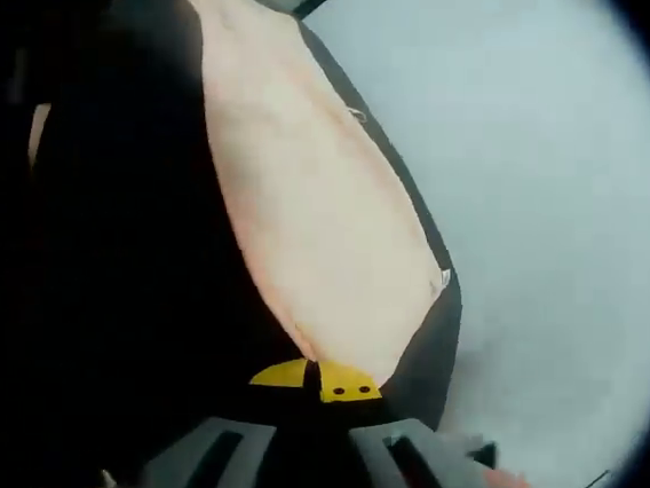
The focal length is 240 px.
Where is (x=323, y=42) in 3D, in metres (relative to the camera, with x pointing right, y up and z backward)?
(0.001, 0.812, -0.720)

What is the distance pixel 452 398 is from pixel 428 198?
671 mm

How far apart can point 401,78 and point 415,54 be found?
4.39 inches

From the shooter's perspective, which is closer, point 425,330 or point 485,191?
point 425,330

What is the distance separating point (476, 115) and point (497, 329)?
0.601 meters

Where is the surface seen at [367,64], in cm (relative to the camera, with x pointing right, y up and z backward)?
(15.1, 61.0, -64.5)

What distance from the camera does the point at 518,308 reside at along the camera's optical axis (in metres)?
0.487

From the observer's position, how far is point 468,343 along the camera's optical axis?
0.586 meters

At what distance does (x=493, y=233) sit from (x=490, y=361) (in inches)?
15.28

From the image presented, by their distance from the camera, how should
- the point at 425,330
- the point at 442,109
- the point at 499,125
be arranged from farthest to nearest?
the point at 442,109 → the point at 499,125 → the point at 425,330

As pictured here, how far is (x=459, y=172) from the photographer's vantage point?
0.556 m

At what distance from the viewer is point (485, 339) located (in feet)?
1.812

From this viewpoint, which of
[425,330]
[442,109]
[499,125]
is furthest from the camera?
[442,109]

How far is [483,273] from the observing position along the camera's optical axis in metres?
0.550

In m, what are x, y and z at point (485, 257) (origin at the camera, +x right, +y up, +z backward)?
(0.432, -0.033, -0.542)

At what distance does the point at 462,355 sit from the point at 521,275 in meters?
0.302

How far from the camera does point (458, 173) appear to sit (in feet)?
1.832

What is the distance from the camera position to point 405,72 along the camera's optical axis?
0.583m

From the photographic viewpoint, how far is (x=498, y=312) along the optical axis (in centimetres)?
52.6

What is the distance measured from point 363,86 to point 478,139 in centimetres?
40.7

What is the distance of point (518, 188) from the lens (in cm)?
46.2
